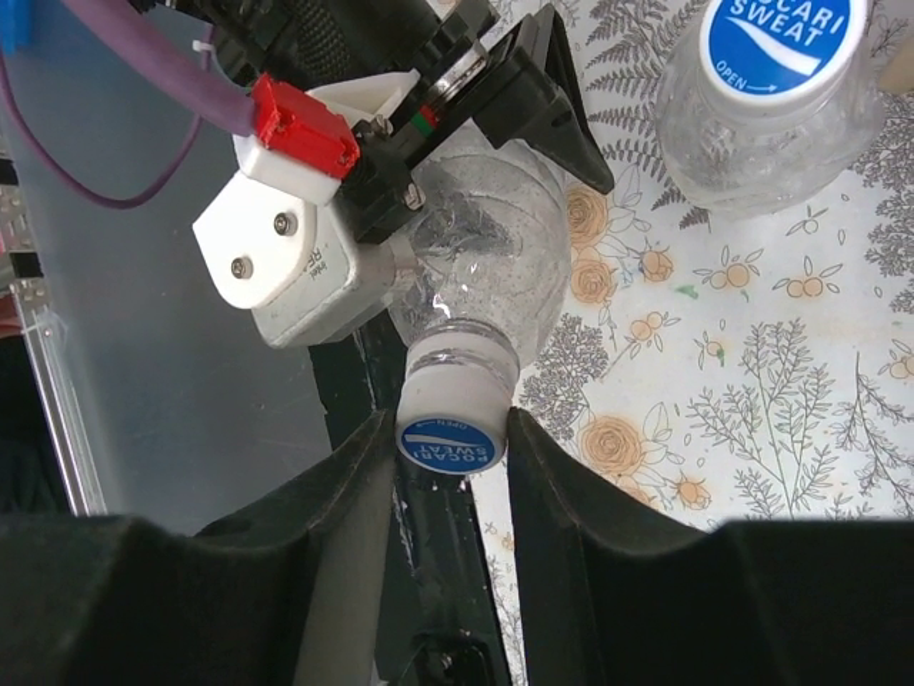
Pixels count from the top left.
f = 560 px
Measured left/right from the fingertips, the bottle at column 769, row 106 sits 66 millimetres right.
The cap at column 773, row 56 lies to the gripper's right.
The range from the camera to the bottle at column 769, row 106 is 115 millimetres.
